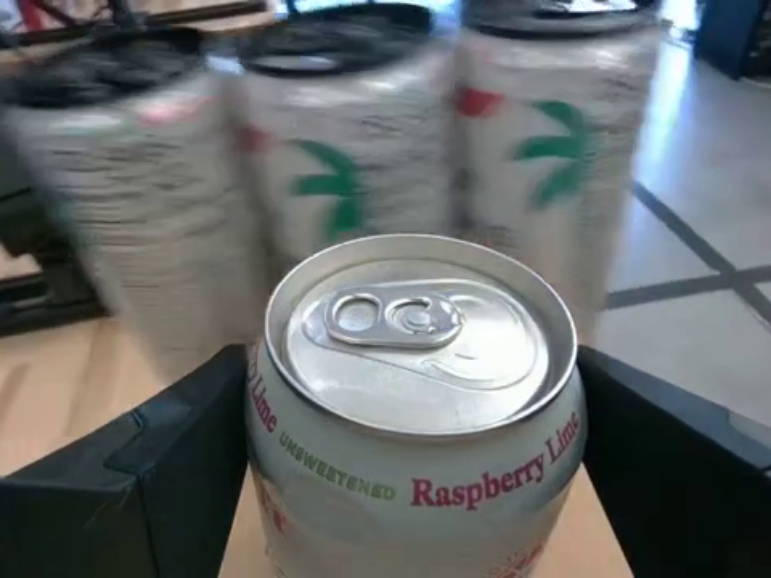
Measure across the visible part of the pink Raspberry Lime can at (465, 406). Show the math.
Real span ≈ 5.8 cm
Edge pixels: (246, 406), (585, 406)
Span in the image = 585 - 246 = 339 px
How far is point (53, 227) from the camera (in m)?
0.453
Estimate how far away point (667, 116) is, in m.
2.736
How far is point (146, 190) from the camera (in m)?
0.131
